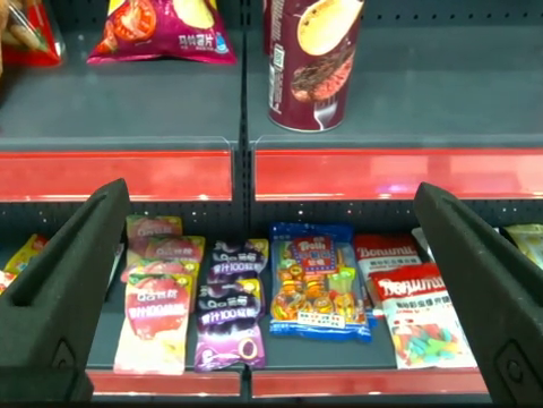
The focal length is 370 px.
Are the camera and the snack packets at (315, 283) separated by more than 300mm?
(A) Yes
(B) No

A

How far off is point (537, 388) from the snack packets at (315, 283)?
(A) 559mm
(B) 888mm

A

Could you estimate how far point (155, 228) is from the camera?
(A) 234mm
(B) 694mm
(C) 403mm

B

For this image, determine the depth of point (531, 142).
(A) 175mm
(B) 847mm
(C) 501mm
(D) 296mm

D

How far from the camera would you say point (249, 91) is?
(A) 164mm
(B) 1681mm
(C) 773mm
(D) 356mm

D

Is point (109, 351) farther from the camera than point (345, 81)?
(A) Yes
(B) No

A

In three-dimensional space, how far apart are point (531, 142) and point (249, 91)?
(A) 382mm
(B) 237mm

B

What distance separates point (345, 81) from point (155, 228)?
(A) 513mm
(B) 894mm

A

